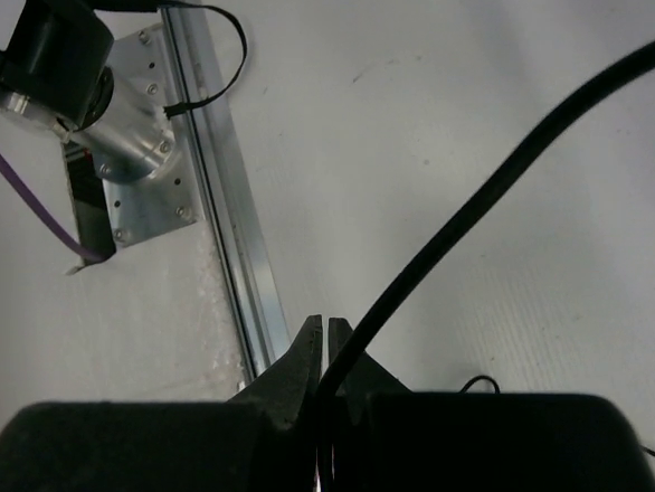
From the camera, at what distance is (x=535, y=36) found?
13.86 inches

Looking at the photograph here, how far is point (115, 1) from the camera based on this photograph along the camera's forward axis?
1.054ft

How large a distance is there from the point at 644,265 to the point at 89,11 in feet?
1.32

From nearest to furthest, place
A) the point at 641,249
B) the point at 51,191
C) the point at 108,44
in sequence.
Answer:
the point at 108,44
the point at 641,249
the point at 51,191

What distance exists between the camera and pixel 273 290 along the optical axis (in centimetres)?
35.8

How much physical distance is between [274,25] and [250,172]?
0.460 feet

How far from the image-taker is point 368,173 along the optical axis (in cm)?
35.9

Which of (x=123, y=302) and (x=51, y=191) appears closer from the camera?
(x=123, y=302)

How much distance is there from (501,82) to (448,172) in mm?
86

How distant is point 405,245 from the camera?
34.4 centimetres

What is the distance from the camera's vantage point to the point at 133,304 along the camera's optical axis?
37.5 centimetres

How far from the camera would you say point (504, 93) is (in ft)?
1.15

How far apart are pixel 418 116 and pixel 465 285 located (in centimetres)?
14.1

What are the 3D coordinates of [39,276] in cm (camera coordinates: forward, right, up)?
(40.0, -26.5, -2.8)

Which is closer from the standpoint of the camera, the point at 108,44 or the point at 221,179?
the point at 108,44

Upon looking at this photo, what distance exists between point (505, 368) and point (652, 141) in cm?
20.1

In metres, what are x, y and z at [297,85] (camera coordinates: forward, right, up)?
(0.384, -0.026, 0.140)

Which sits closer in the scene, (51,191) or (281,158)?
(281,158)

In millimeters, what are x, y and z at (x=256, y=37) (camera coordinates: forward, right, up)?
(400, -65, 190)

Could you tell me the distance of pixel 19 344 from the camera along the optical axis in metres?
0.39

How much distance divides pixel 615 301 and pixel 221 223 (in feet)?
1.01

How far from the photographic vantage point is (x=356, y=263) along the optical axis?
0.35m

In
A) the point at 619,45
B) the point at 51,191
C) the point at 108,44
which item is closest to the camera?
the point at 108,44
